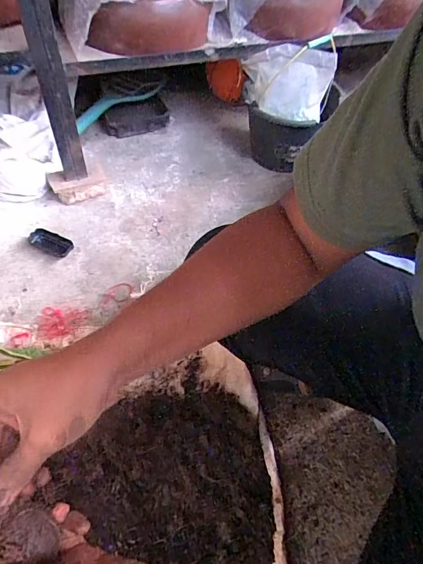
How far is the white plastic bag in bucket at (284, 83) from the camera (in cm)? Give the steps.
Endpoints: (243, 65), (336, 65)
Physical span ≈ 23.3 cm
Apparent span = 336 − 243 = 93 px
Focal length ≈ 390 px
Depth = focal length × physical span / apparent span = 390 × 23.3 / 93 = 97.7 cm
